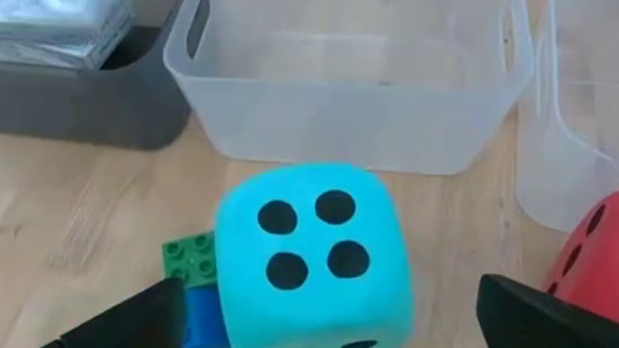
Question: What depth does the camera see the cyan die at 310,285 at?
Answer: 19.0 centimetres

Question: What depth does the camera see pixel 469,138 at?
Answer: 27.5 centimetres

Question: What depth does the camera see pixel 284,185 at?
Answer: 21.6 centimetres

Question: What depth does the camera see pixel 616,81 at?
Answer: 34.8 centimetres

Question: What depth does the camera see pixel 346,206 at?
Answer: 20.9 centimetres

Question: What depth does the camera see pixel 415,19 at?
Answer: 39.4 centimetres

